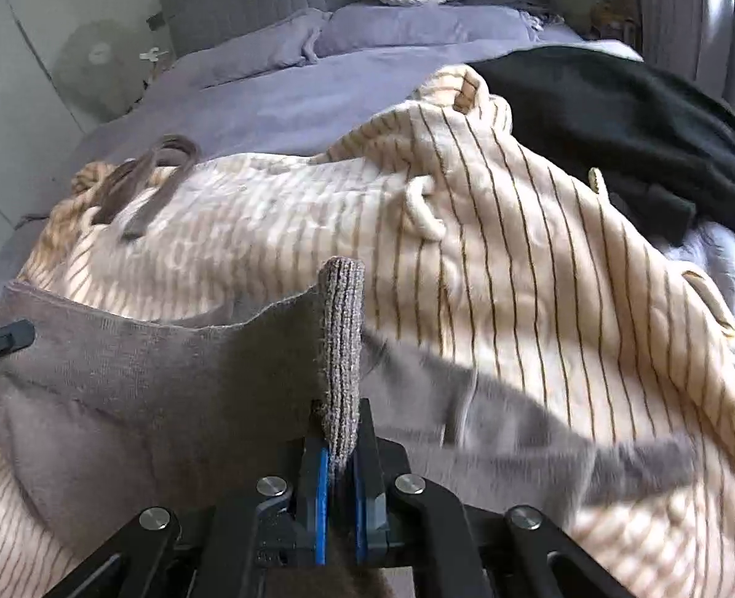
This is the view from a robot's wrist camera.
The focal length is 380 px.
Estimate how far from the lens the surface at (338, 344) is. No need to be exact. Answer: Approx. 0.10 m.
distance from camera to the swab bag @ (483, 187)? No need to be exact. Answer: This image doesn't seem to have a swab bag in it.
How far away does the black garment @ (629, 130) sit from the point where this was shot? No need to be exact. Answer: Approx. 0.34 m.
